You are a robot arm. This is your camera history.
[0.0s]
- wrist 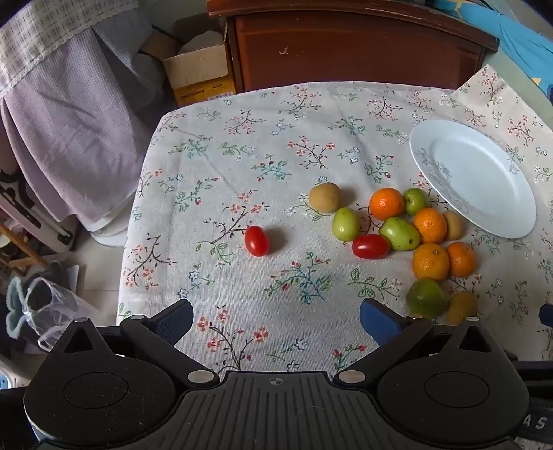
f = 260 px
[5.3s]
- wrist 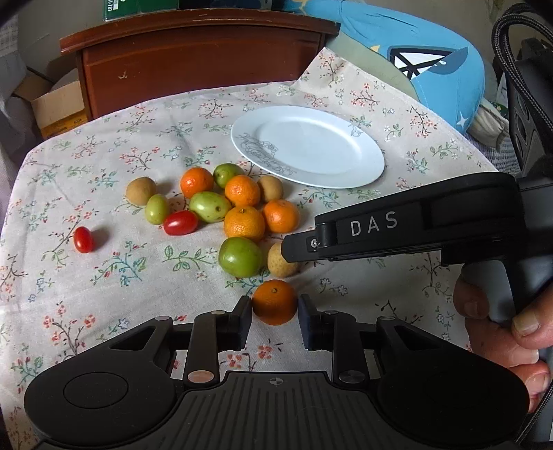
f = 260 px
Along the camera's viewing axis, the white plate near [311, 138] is 33.6 cm out.
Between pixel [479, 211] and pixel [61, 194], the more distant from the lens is pixel [61, 194].
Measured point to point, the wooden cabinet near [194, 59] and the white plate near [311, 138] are 24.0 cm apart.
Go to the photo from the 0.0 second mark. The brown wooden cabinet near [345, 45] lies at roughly 29.1 cm from the camera.
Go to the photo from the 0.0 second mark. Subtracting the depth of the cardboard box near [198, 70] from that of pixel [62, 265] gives 18.1 cm.
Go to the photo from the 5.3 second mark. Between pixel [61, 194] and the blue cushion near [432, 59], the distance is 52.6 cm.
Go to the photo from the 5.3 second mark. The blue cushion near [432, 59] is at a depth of 25.8 cm.
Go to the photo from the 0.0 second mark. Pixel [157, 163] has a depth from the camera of 28.3 cm.
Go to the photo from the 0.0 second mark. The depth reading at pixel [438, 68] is 31.0 cm.
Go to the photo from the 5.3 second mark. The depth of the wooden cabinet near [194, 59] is 33.1 cm.
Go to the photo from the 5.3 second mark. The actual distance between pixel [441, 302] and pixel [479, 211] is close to 17.9 cm.
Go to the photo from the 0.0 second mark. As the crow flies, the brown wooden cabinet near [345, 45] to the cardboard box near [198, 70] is 27.8 cm.
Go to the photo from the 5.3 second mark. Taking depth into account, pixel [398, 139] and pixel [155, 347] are 42.4 cm apart.
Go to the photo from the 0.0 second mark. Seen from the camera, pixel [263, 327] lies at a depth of 18.2 cm.
